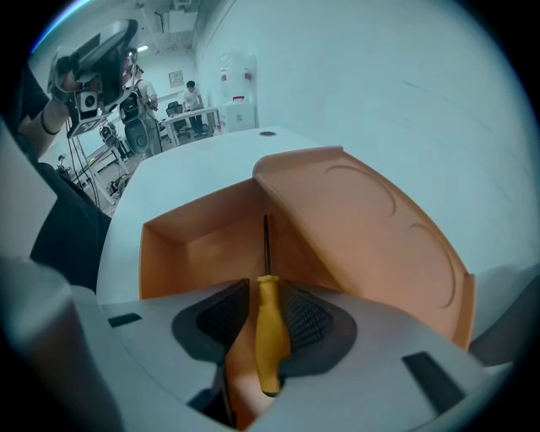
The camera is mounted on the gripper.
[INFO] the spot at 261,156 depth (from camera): 31.5 centimetres.
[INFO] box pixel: 195,240
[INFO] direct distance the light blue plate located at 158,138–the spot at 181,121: Can't see any light blue plate.
